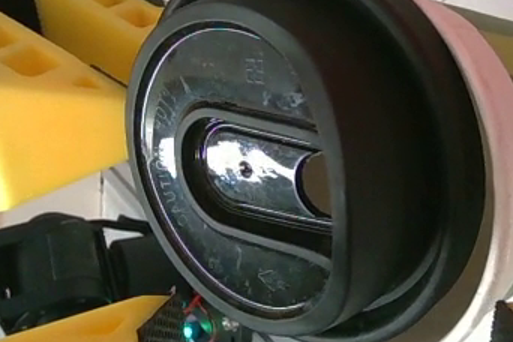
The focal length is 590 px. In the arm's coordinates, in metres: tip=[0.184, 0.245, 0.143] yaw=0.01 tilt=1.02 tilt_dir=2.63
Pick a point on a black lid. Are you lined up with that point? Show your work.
Black lid: at (288, 161)
Where the gripper would land if it went straight down: (415, 305)
Error right in the picture ≈ -0.013 m
Error up in the picture ≈ 0.025 m
Picture right, in the arm's axes = (cos(yaw), sin(yaw)) = (cos(0.01), sin(0.01)) = (1.000, 0.010)
Picture up, in the arm's axes = (-sin(yaw), cos(yaw)) = (-0.010, 1.000)
Move = error right × picture right + error up × picture up = -0.013 × (1.000, 0.010) + 0.025 × (-0.010, 1.000) = (-0.013, 0.025) m
Target = tip + move = (0.184, 0.245) + (-0.013, 0.025) = (0.171, 0.270) m
Length of the move = √((-0.013)² + 0.025²) = 0.028 m
Lined up (within 0.02 m)? 0.028 ≥ 0.02, so no
